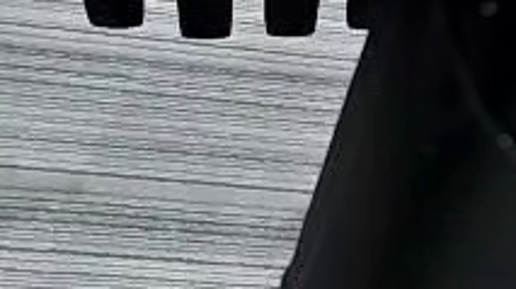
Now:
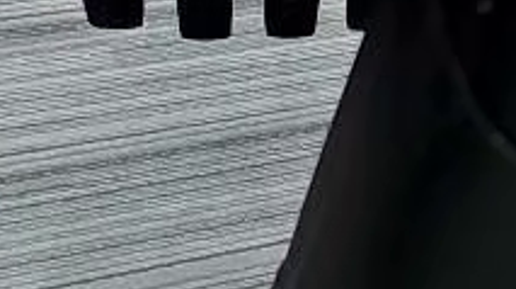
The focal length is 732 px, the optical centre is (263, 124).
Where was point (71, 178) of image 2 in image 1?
[134, 70]
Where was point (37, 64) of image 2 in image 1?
out of view
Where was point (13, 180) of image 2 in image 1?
[77, 58]
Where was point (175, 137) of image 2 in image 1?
[246, 58]
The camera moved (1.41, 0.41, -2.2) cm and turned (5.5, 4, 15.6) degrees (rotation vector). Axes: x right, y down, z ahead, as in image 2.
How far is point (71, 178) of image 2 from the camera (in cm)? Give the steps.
Same point in image 1: (134, 70)
Lens distortion: small
With the camera's turn undone = (134, 70) rotated by (-5.5, -4, -15.6) degrees = (81, 183)
Disparity in x = 81 − 71 = 10 px
Pixels from centre = 81 − 263 = -182 px
Depth = (focal length × move right − pixels from centre × move ahead) / disparity = (732 × 1.41 − (-182) × (-2.2)) / 10 = (1032.12 − 400.4) / 10 = 631.72 / 10 = 63.2 cm
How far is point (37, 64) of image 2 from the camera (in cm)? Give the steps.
Same point in image 1: out of view, so can't triangulate
Estimated depth ≈ 65.2 cm
